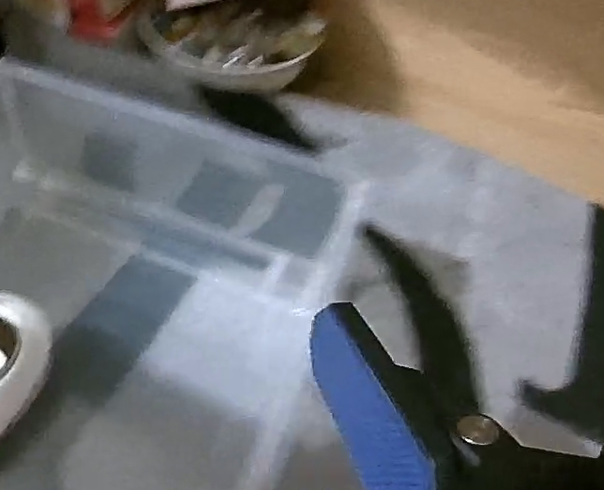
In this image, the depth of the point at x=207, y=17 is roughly 30.4 cm.
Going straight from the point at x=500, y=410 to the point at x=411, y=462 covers 19.0 cm.
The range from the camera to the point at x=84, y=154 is 23.9 cm.
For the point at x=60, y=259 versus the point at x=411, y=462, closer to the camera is the point at x=411, y=462.
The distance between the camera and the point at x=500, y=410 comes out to 25.2 cm.
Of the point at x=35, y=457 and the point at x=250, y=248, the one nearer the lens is the point at x=35, y=457.
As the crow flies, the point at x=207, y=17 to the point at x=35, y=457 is 24.3 cm.
